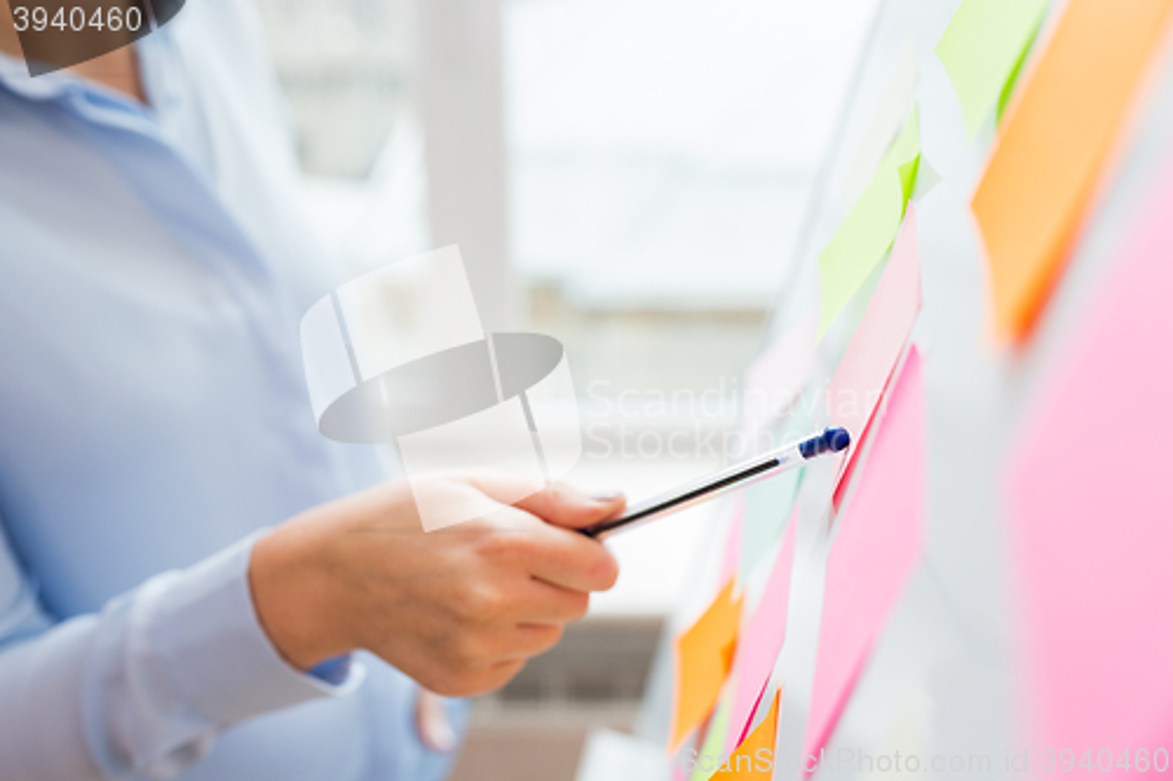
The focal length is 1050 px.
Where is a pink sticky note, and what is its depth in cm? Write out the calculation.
Pixel: (869, 554)
Opposite edges: (817, 751), (916, 352)
Size in the image = √((916 - 817)² + (751 - 352)²) = 411 px
True size ≈ 9.5 cm
Depth = focal length × true size / size in the image = 1050 × 9.5 / 411 = 24.3 cm
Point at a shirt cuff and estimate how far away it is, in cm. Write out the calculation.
Pixel: (228, 643)
Opposite edges: (163, 587), (301, 702)
Size in the image = √((301 - 163)² + (702 - 587)²) = 180 px
True size ≈ 5.9 cm
Depth = focal length × true size / size in the image = 1050 × 5.9 / 180 = 34.4 cm
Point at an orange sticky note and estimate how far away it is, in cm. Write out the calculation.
Pixel: (704, 662)
Opposite edges: (674, 749), (730, 580)
Size in the image = √((730 - 674)² + (749 - 580)²) = 178 px
True size ≈ 6.1 cm
Depth = focal length × true size / size in the image = 1050 × 6.1 / 178 = 36.0 cm
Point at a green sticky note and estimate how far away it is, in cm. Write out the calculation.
Pixel: (869, 226)
Opposite edges: (819, 336), (918, 113)
Size in the image = √((918 - 819)² + (336 - 113)²) = 244 px
True size ≈ 6.9 cm
Depth = focal length × true size / size in the image = 1050 × 6.9 / 244 = 29.7 cm
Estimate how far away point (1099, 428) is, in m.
0.189
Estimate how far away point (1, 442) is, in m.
0.361
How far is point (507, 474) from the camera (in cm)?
32.5
